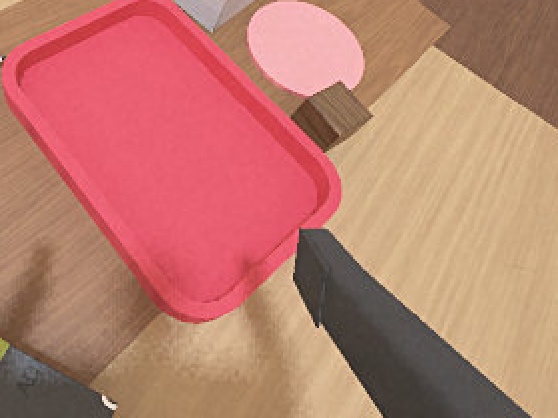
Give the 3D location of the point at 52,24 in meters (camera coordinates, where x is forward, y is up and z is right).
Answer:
(0.280, 0.122, -0.150)

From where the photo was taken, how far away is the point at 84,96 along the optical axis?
26.9cm

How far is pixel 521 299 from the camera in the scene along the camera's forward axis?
349 mm

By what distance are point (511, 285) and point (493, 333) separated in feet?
0.118

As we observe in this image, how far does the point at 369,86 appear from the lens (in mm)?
368

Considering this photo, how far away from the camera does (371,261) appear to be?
0.316 meters

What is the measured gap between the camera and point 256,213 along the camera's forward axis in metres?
0.291

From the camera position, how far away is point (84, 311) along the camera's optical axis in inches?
9.28

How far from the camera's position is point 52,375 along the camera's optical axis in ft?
0.667

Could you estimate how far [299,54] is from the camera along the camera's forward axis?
34.9cm

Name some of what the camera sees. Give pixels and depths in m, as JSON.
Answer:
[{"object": "tray", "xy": [170, 152], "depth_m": 0.281}, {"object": "cube", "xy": [331, 116], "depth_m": 0.303}, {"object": "coaster", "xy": [303, 48], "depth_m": 0.353}]

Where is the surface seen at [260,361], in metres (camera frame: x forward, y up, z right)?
(0.268, -0.075, -0.014)
